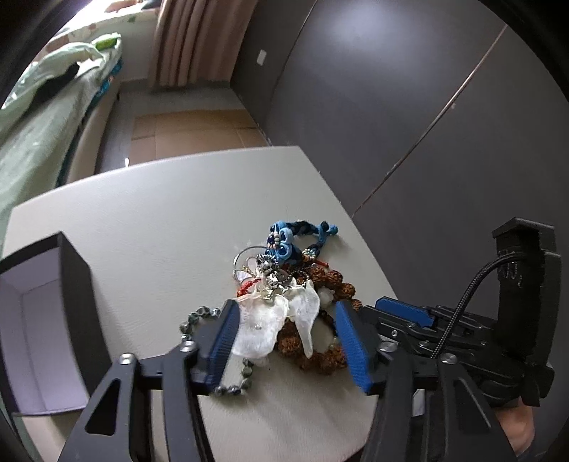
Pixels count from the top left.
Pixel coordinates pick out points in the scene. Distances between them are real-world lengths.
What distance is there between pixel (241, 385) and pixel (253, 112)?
Around 1291 mm, point to point.

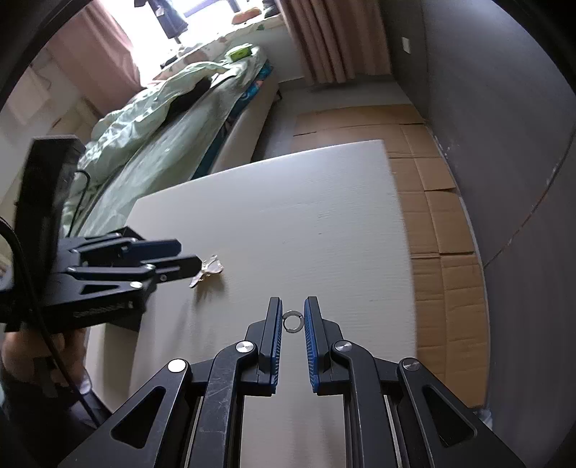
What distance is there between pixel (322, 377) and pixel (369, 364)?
Around 16 mm, point to point.

